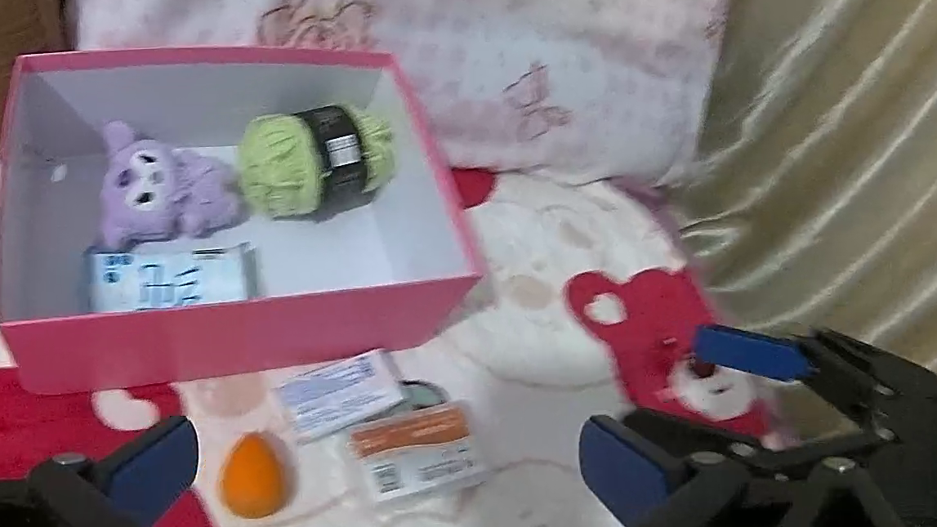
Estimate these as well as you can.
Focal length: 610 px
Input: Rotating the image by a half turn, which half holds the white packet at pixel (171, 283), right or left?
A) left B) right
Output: B)
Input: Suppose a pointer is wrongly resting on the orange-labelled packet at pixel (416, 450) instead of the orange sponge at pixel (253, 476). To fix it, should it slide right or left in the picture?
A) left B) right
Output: A)
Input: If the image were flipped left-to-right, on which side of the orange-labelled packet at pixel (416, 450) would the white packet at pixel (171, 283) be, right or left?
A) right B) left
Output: A)
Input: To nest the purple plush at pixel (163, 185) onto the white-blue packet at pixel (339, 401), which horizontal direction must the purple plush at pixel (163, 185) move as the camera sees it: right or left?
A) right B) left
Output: A)
